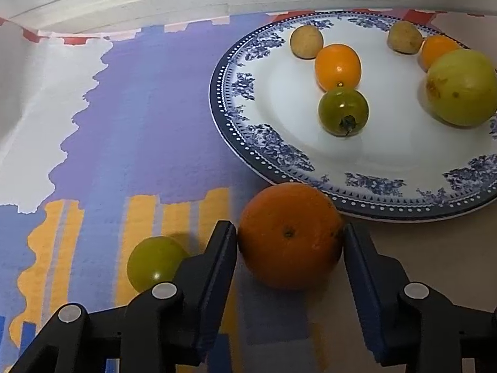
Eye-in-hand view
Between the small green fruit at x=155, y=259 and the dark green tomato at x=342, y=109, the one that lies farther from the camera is the dark green tomato.
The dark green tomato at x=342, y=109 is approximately 1.1 inches in width.
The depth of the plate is 6.6 inches.
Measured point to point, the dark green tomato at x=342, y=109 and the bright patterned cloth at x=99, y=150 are 6.0 inches apart.
